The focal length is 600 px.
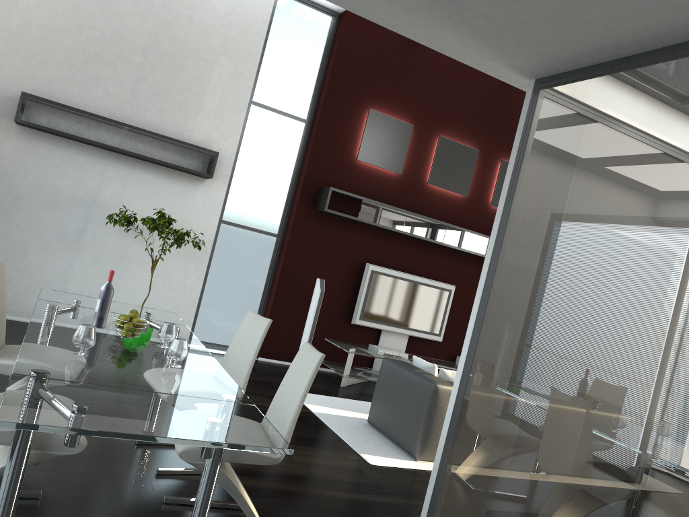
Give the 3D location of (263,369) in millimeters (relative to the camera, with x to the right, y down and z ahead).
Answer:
(-941, 1284, 6924)

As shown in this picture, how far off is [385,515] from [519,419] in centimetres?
119

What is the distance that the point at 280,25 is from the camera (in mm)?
7338

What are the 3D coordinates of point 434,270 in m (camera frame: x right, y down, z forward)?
(1.26, 0.17, 8.34)

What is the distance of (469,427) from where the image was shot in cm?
323

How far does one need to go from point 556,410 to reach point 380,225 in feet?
16.4

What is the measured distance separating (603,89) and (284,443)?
7.38 feet

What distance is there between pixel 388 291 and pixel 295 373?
4.90 m

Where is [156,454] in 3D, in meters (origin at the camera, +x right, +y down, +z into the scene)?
(-1.15, 1.20, 3.66)

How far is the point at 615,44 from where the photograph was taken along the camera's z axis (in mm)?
2744

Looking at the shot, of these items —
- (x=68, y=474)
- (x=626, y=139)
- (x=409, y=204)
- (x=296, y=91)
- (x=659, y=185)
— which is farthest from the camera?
(x=409, y=204)

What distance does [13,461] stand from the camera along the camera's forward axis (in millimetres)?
2240

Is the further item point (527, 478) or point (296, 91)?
point (296, 91)

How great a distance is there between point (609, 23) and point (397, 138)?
532 centimetres

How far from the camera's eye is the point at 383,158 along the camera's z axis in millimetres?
7797

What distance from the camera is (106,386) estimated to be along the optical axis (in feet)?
7.53

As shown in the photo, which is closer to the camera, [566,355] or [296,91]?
[566,355]

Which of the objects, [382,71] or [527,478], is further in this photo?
[382,71]

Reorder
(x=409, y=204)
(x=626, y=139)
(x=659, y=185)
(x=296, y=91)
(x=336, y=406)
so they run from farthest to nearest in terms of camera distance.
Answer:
(x=409, y=204) > (x=296, y=91) > (x=336, y=406) > (x=626, y=139) > (x=659, y=185)

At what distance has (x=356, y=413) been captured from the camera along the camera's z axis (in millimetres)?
5897

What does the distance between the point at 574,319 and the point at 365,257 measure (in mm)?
5186

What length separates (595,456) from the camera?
8.20ft

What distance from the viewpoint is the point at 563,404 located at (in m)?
2.71
